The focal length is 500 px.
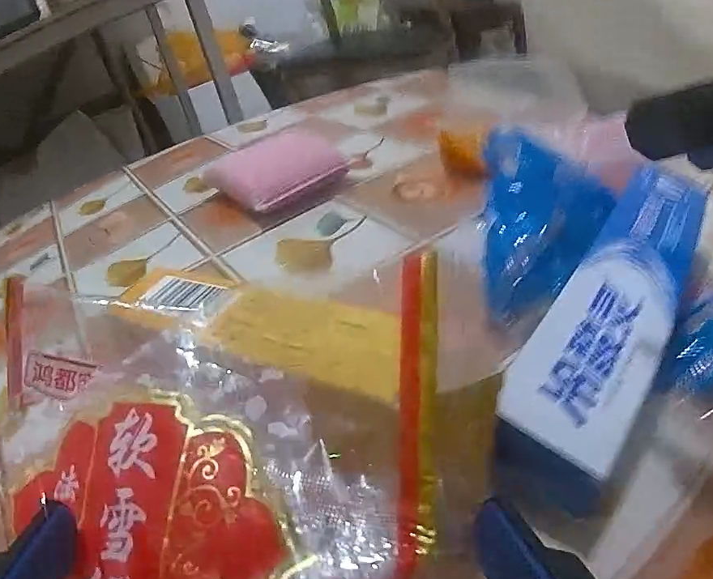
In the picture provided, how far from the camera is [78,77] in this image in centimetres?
148.1

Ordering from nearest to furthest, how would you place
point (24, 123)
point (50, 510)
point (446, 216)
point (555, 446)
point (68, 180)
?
point (50, 510) → point (555, 446) → point (446, 216) → point (68, 180) → point (24, 123)

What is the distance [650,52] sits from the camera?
1.29 metres

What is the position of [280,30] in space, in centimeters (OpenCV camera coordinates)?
(-31.1, -126.0, 214.9)

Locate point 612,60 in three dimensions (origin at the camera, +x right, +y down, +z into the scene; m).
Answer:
(0.907, -0.818, 1.434)

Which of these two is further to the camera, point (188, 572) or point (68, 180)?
point (68, 180)

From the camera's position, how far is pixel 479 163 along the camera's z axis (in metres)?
0.34

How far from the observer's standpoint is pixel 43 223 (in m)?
0.50

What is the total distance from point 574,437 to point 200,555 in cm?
11.3

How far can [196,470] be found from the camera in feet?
0.34

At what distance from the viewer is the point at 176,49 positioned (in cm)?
186.0

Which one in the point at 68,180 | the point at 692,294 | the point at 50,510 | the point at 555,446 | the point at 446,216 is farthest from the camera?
the point at 68,180

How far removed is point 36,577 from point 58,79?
1.89m

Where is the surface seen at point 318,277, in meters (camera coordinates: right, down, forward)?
(-0.022, -0.007, 0.291)

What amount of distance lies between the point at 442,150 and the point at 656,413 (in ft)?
0.79

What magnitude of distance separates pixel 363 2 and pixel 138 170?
1.63 m

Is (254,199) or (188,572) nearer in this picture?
(188,572)

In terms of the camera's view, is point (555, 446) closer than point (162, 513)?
No

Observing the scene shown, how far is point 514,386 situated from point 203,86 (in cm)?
188.2

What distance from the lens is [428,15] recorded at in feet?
4.59

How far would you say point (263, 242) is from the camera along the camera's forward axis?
33.5cm

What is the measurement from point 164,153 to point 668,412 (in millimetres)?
576

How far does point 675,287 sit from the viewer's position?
0.599 ft
